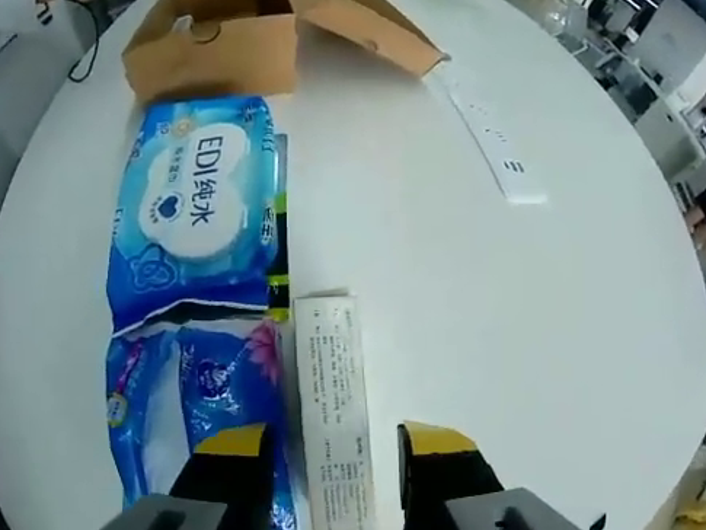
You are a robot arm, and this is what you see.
(1) How far would I have to move to get from the spot at x=99, y=194 to the spot at x=189, y=356 in a straight line (meters)? Roughly is fine.
Solution: 0.20 metres.
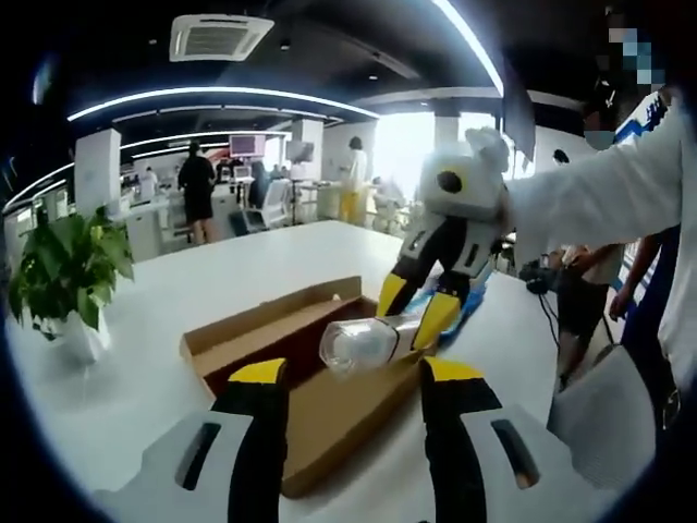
(2) How far would I have to move to get from the spot at x=345, y=434 to the spot at x=393, y=199 in a straight line (meters)? Roughly is fine.
Solution: 4.01 metres.
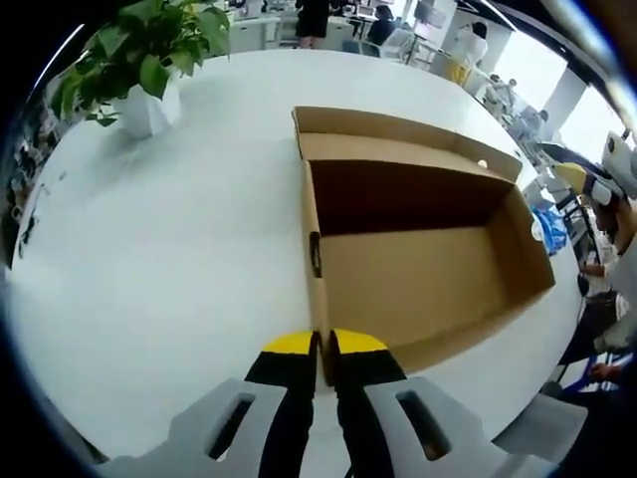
(3) How far would I have to move to get from the spot at x=263, y=333 to the spot at x=340, y=78 in a straight line (meters)? Roughly is fine.
Solution: 0.58 metres.
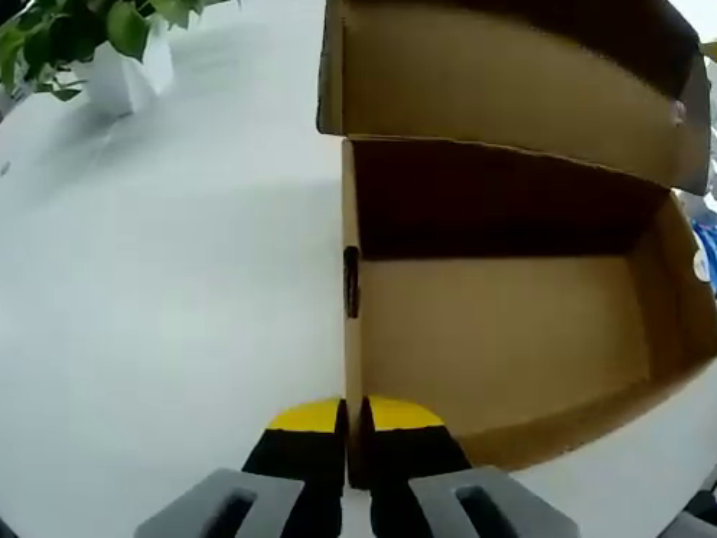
(4) How far would I have to move to get from the spot at x=394, y=332 to the spot at x=577, y=266 in a straight line (meters)? Roughly is fine.
Solution: 0.17 metres.
